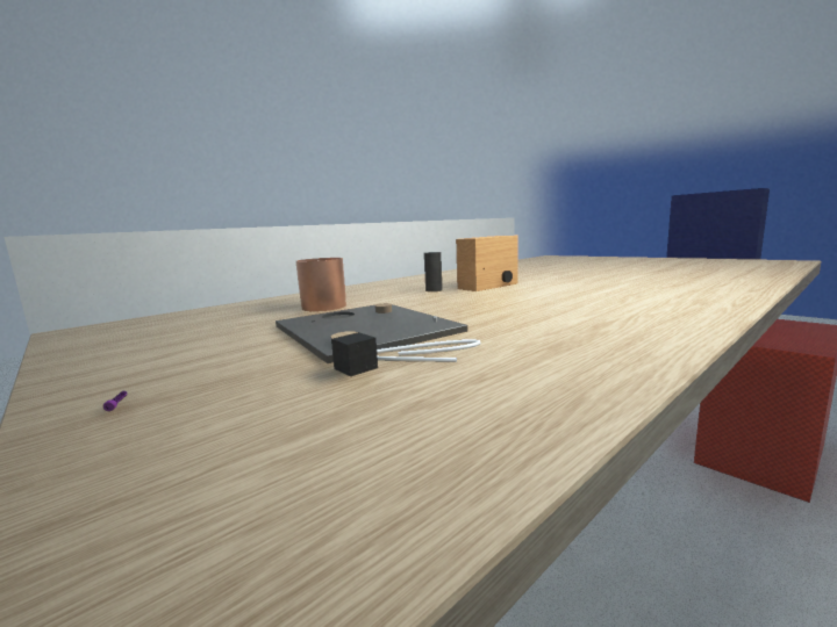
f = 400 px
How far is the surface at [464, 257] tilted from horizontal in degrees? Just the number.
90

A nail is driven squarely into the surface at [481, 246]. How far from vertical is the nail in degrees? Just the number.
90

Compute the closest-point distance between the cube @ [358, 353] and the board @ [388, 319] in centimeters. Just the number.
1.4

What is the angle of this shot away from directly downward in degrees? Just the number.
78

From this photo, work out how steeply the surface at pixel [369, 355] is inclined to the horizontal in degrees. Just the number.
90

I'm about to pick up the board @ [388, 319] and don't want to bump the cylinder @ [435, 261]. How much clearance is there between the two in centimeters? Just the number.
15.3

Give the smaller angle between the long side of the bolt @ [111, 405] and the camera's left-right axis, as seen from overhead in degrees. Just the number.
75

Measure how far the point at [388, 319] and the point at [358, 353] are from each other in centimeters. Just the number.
16.7

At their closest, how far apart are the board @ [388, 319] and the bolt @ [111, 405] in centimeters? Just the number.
15.4

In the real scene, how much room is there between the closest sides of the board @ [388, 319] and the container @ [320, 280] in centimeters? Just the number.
5.1

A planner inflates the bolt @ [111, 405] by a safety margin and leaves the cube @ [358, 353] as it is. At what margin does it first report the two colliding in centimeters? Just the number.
16.0

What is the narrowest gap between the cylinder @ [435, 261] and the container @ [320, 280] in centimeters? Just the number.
16.5

